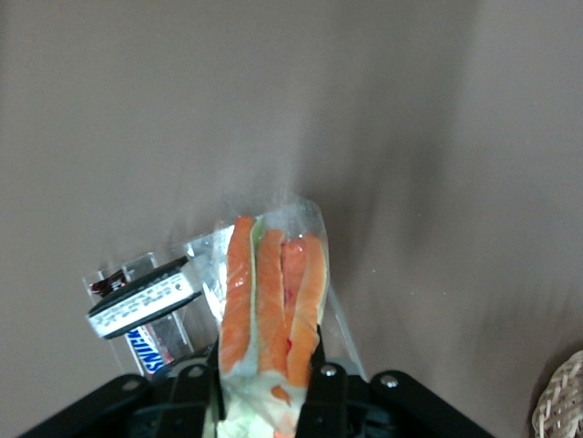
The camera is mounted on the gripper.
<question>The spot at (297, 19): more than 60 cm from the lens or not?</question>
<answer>nope</answer>
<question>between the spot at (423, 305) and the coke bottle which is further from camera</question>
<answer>I don't see any coke bottle in this image.</answer>
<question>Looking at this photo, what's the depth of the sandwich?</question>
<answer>12.9 cm</answer>
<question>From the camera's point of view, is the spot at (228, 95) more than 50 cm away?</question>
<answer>nope</answer>
